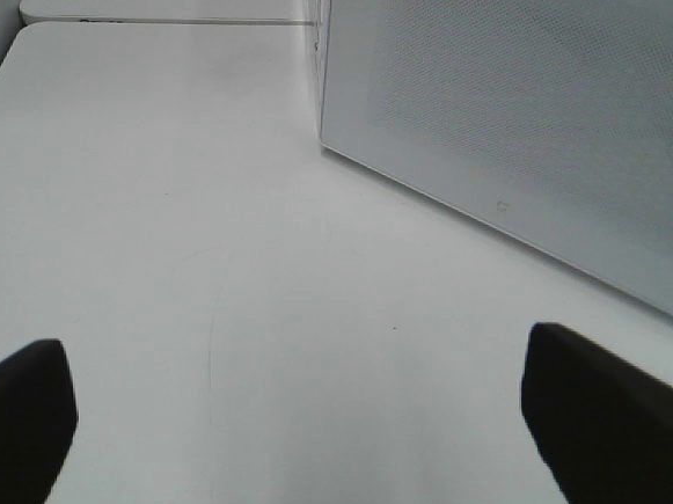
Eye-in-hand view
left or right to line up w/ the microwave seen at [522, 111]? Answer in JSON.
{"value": "right"}
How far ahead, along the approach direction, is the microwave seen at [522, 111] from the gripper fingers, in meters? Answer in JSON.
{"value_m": 0.289}
